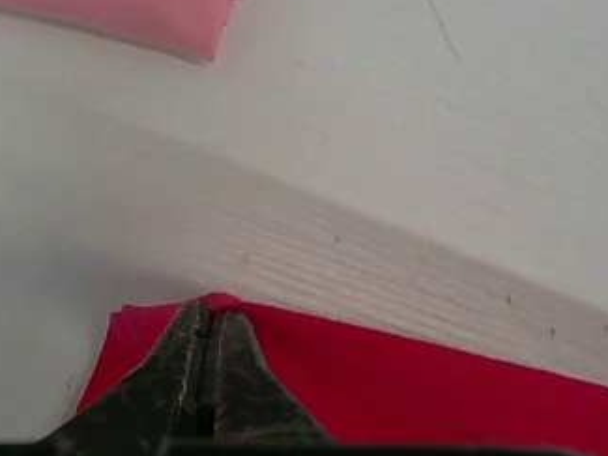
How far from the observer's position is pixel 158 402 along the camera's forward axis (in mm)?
92

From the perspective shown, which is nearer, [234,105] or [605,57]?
[234,105]

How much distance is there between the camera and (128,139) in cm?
23.7

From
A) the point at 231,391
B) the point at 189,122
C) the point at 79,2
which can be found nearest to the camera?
the point at 231,391

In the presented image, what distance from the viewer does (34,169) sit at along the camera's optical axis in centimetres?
23.1

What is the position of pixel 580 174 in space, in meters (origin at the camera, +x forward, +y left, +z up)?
(0.265, -0.096, 0.018)

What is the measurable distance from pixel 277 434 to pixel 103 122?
0.175 m

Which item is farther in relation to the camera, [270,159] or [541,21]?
[541,21]

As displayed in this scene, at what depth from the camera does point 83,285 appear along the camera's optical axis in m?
0.231

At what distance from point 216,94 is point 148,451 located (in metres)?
0.181

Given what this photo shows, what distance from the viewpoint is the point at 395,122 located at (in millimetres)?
254

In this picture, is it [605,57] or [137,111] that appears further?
[605,57]

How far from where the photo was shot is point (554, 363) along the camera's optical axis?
25.7 centimetres

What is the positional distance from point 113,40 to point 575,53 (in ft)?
0.527

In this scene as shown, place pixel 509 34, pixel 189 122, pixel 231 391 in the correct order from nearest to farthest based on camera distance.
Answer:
pixel 231 391 → pixel 189 122 → pixel 509 34

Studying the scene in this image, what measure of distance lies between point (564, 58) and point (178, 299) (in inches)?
6.24

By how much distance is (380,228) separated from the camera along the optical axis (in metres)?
0.250

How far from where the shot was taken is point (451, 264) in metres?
0.254

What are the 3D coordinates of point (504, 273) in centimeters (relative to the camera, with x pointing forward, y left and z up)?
(25.7, -6.8, -1.6)

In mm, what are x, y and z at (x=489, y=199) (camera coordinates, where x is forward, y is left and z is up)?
(258, -63, 10)

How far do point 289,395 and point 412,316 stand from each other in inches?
6.19

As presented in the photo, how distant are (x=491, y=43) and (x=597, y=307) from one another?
99 mm

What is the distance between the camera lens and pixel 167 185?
0.238 meters
